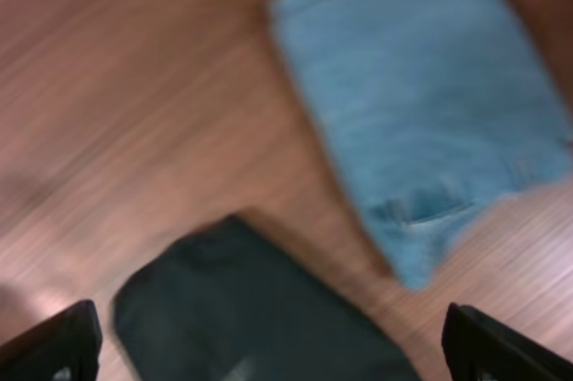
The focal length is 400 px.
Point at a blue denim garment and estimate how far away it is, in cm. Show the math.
Position in the image: (442, 118)
Edge pixels: (329, 153), (532, 44)
Span in pixels = √((532 - 329)² + (153 - 44)²) = 230 px
Physical span ≈ 18.8 cm
Distance = focal length × physical span / span in pixels = 400 × 18.8 / 230 = 32.7 cm
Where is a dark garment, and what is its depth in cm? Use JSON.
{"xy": [233, 328], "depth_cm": 31.5}
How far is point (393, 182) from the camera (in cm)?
31.8
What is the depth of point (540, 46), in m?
0.342
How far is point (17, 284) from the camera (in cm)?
37.4
